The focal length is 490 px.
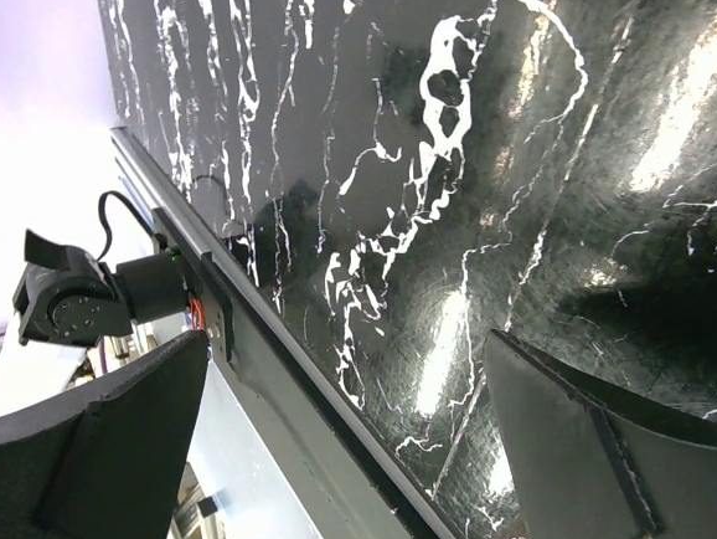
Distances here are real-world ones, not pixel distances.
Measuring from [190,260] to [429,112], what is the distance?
343mm

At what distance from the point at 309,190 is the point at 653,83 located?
0.17 metres

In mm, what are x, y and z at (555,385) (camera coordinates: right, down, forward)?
(40, 24, 100)

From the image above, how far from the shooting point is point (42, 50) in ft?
1.87

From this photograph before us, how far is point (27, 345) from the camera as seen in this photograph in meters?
0.40

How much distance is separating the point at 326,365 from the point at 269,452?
18.2 centimetres

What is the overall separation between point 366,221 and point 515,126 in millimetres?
89

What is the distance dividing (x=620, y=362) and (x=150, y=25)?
1.409 feet

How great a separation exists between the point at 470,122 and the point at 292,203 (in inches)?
5.48

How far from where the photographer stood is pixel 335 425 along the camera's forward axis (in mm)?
309

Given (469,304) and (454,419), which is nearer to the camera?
(469,304)

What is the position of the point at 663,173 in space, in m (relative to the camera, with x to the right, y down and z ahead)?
(0.072, -0.023, 0.116)

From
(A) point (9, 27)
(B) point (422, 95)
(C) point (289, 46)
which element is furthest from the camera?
(A) point (9, 27)

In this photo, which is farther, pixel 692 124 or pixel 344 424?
pixel 344 424

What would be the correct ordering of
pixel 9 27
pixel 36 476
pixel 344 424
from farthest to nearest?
1. pixel 9 27
2. pixel 344 424
3. pixel 36 476

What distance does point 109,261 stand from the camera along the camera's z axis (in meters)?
0.76

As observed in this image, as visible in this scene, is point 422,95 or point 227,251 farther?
point 227,251

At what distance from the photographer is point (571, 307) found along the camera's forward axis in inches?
5.74

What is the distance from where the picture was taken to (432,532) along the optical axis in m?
0.25

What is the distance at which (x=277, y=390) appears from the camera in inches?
14.68

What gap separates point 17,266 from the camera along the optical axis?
2.266ft

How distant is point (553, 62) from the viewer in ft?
0.43

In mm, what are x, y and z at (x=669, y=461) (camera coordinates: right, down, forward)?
(42, 26, 65)
